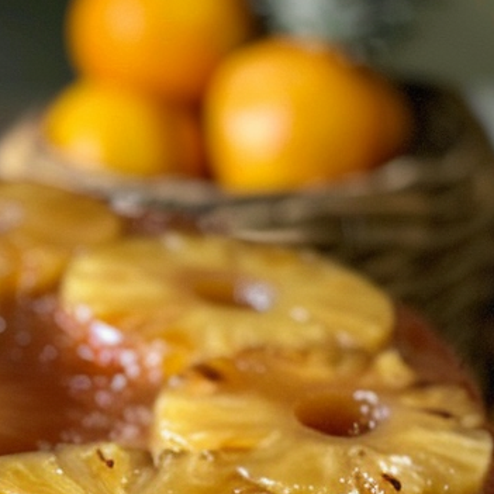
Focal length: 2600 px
The distance from the camera to the pile of oranges at <210, 79> is 95.7 cm.
